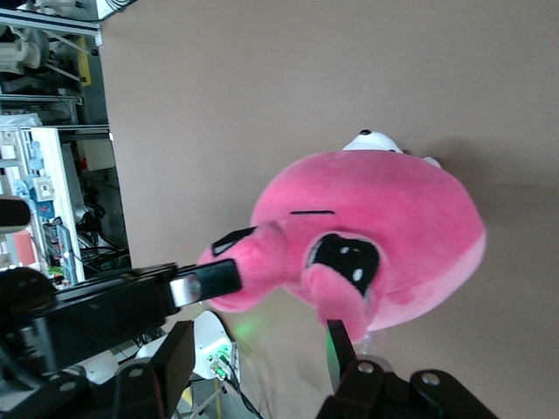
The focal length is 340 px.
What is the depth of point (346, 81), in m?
0.58
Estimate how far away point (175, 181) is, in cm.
107.4
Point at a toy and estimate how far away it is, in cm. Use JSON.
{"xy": [393, 218], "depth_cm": 19.4}
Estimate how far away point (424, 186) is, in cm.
20.7
